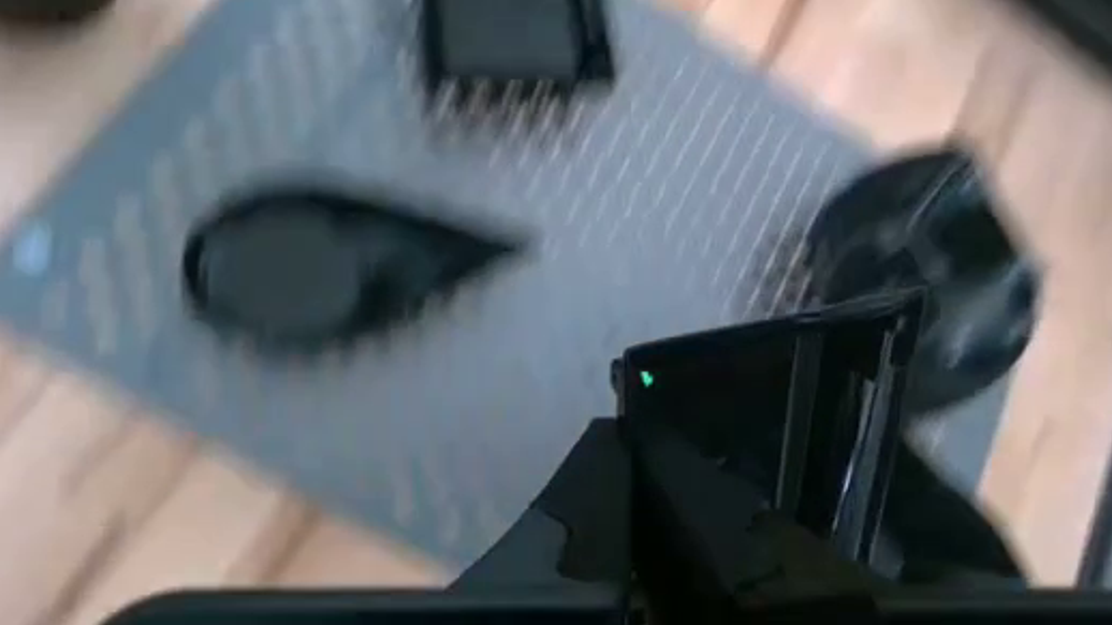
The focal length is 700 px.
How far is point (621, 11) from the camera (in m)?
0.262
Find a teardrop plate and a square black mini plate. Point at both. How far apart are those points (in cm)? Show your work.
Teardrop plate: pixel (325, 267), depth ≈ 20.1 cm
Square black mini plate: pixel (788, 426), depth ≈ 12.1 cm
Gap across the image ≈ 11.4 cm
Depth gap = 20.1 - 12.1 = 8.0 cm
Straight-line distance = sqrt(gap across the image^2 + depth gap^2) = sqrt(11.4^2 + 8.0^2) = 13.9 cm
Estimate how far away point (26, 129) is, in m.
0.326
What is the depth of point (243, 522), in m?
0.318
